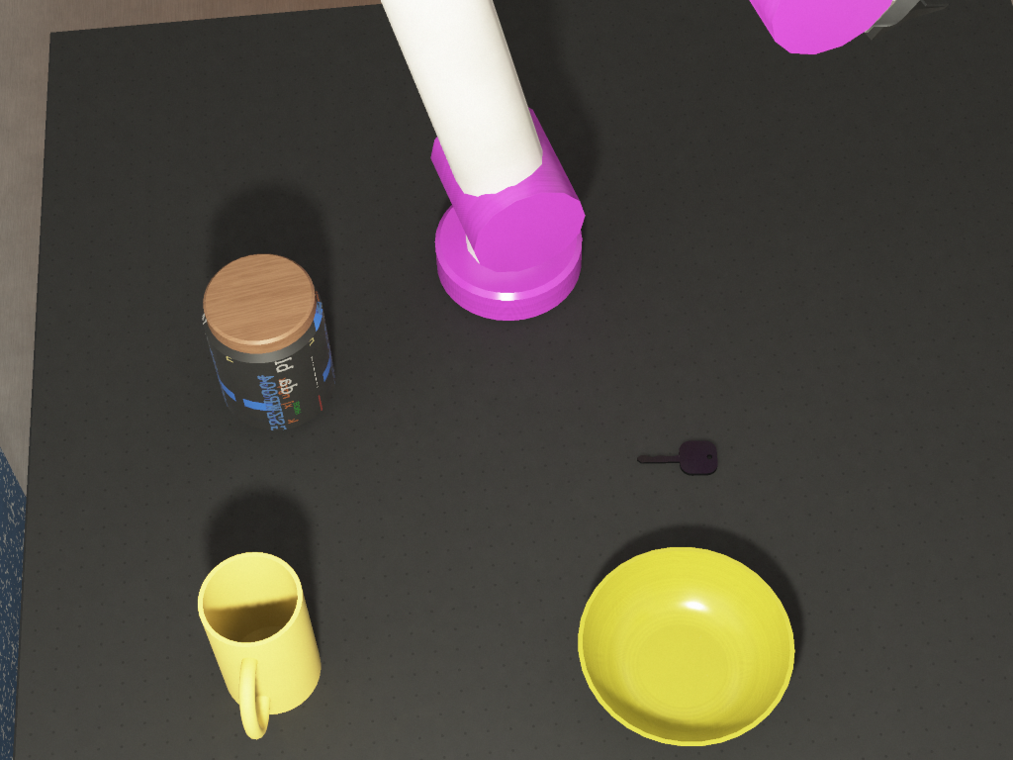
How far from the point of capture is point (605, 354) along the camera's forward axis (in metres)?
1.350

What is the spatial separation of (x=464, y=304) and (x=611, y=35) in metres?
0.314

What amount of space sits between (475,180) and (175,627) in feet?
1.237

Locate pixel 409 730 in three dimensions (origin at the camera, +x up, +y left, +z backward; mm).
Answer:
(-235, 65, -1190)

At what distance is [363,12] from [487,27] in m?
0.439

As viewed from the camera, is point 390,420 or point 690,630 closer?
point 690,630

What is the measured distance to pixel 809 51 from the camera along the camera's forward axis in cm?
111.1

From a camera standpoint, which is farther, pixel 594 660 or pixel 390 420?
pixel 390 420

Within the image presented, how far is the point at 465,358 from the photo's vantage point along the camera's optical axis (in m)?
1.350

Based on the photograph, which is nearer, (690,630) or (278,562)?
(278,562)

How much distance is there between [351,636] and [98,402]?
27.8 cm

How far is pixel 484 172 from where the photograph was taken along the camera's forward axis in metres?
1.243

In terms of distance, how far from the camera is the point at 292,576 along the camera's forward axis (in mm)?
1131

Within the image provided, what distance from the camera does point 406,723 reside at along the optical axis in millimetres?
1193

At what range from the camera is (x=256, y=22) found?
1.543 meters

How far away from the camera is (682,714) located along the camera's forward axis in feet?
3.897

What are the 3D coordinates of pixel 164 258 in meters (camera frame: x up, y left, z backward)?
(0.096, 0.271, -1.407)
